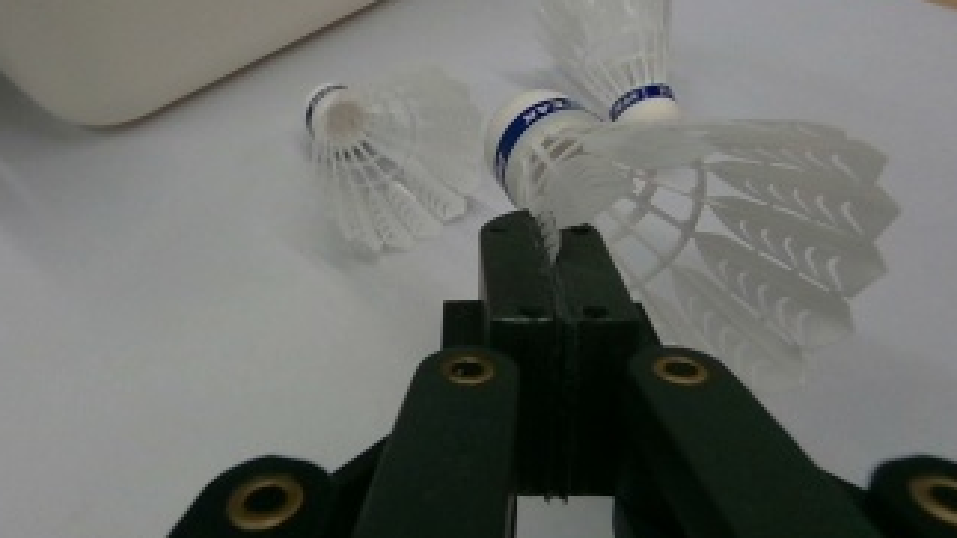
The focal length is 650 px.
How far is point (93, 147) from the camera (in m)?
0.27
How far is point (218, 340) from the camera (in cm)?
20.4
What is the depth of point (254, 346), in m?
0.20
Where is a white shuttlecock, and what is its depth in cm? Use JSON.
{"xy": [601, 13], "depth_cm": 25.8}
